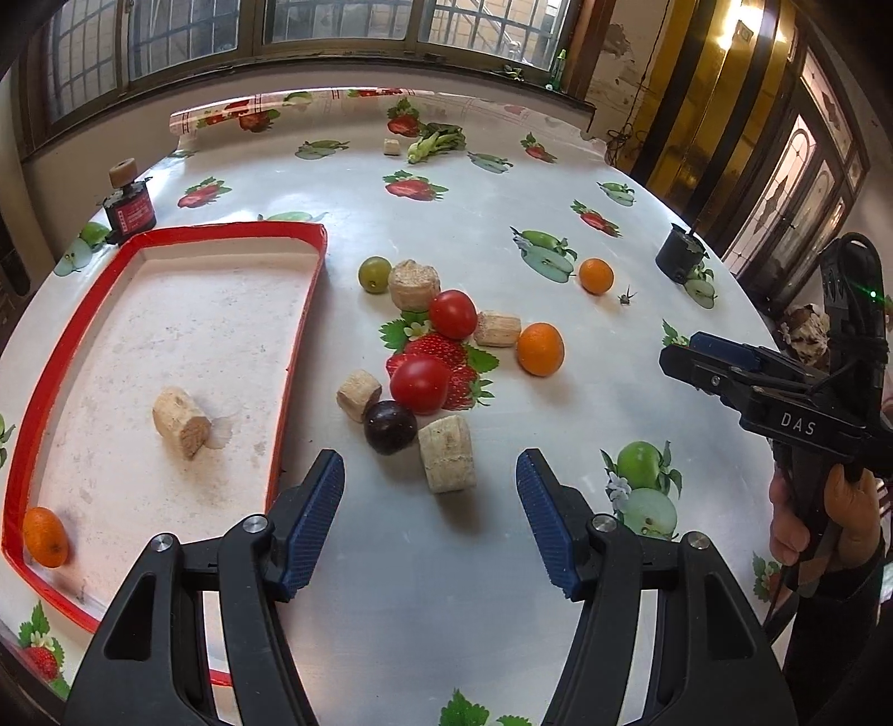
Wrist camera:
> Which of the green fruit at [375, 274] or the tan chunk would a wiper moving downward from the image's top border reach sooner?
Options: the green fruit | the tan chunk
the green fruit
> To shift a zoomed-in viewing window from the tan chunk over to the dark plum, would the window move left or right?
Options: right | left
right
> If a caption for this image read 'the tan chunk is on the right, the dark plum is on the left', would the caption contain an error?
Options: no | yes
yes
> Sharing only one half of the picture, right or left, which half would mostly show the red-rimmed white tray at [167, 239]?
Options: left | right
left
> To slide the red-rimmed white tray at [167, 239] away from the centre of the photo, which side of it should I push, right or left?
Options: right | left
right
